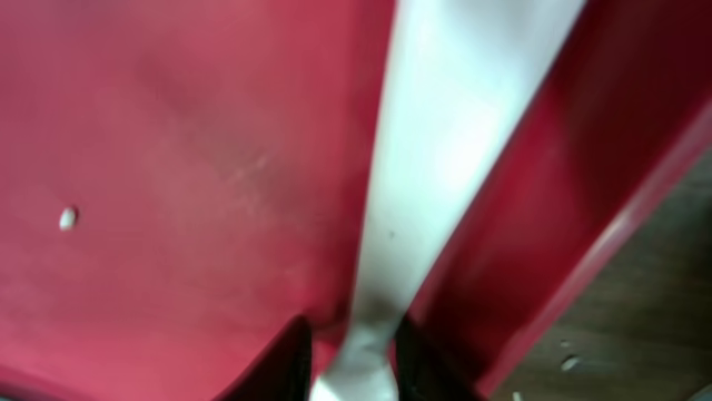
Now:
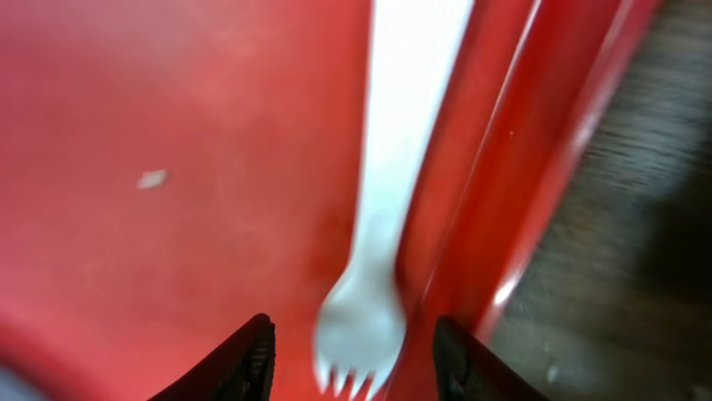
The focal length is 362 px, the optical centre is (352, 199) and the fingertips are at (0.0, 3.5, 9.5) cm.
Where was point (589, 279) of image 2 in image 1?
[628, 284]
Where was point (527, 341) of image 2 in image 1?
[546, 340]
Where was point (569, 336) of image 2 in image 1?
[592, 335]
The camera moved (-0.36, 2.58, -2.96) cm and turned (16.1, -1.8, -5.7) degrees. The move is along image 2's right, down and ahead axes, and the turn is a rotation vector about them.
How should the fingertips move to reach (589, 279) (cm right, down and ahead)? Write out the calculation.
In image 1: (628, 284)
Lens distortion: small
Without the rotation = (628, 284) rotated by (-16.1, 1.8, 5.7) degrees = (668, 440)
Parallax in y = 440 - 279 = 161 px
Pixels from centre = 440 - 199 = 241 px
Depth = (focal length * move down - pixels from centre * move ahead) / parallax = (362 * 2.58 - 241 * (-2.96)) / 161 = (933.96 - (-713.36)) / 161 = 1647.32 / 161 = 10.2 cm
Right of the camera = (x - centre x) * depth / focal length = (589 - 352) * 10.2 / 362 = 6.7 cm
Down from the camera = (y - centre y) * depth / focal length = (279 - 199) * 10.2 / 362 = 2.3 cm
Offset = (right, down, depth) - fingertips = (6.7, 2.3, 10.2) - (0.0, 3.5, 9.5) = (6.7, -1.2, 0.7) cm
Between the fingers? no
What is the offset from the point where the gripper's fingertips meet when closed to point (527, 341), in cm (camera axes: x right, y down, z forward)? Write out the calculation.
In image 1: (546, 340)
Lens distortion: small
Without the rotation = (546, 340) rotated by (-16.1, 1.8, 5.7) degrees = (575, 505)
Parallax in y = 505 - 341 = 164 px
Pixels from centre = 505 - 199 = 306 px
Depth = (focal length * move down - pixels from centre * move ahead) / parallax = (362 * 2.58 - 306 * (-2.96)) / 164 = (933.96 - (-905.76)) / 164 = 1839.72 / 164 = 11.2 cm
Right of the camera = (x - centre x) * depth / focal length = (527 - 352) * 11.2 / 362 = 5.4 cm
Down from the camera = (y - centre y) * depth / focal length = (341 - 199) * 11.2 / 362 = 4.4 cm
Offset = (right, down, depth) - fingertips = (5.4, 4.4, 11.2) - (0.0, 3.5, 9.5) = (5.4, 0.9, 1.7) cm
Between the fingers? no
